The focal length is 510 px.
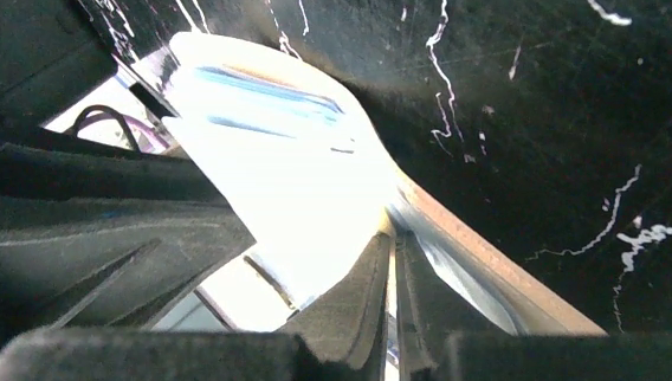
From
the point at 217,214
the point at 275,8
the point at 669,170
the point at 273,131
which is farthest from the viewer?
the point at 217,214

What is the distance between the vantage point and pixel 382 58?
0.312 feet

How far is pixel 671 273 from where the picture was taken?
2.84 inches

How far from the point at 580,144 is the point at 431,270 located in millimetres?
47

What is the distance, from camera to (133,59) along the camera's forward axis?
0.333 metres

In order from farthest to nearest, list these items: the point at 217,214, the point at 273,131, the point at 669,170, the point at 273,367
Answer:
1. the point at 217,214
2. the point at 273,131
3. the point at 669,170
4. the point at 273,367

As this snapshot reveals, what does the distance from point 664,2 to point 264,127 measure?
10.7 centimetres

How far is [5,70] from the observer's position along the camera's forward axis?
342 mm

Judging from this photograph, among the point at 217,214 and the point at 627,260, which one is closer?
the point at 627,260

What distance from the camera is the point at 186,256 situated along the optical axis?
0.173 meters

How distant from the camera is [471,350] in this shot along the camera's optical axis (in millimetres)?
32

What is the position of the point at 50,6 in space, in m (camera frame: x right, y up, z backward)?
(-0.179, 0.117, -0.342)

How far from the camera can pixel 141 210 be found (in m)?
0.161

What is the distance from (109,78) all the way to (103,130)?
0.043 m

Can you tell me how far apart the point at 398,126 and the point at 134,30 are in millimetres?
201

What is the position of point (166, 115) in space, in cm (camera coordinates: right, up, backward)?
(-13.0, 5.9, -41.5)

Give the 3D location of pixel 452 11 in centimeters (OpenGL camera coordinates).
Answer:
(1.7, 2.6, -7.1)

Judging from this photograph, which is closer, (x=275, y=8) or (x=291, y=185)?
(x=275, y=8)

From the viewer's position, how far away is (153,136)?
0.442 metres

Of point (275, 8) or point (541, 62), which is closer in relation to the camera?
point (541, 62)

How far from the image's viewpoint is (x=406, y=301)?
0.298ft

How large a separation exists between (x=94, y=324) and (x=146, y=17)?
12.7cm

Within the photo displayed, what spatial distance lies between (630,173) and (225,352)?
5.7cm
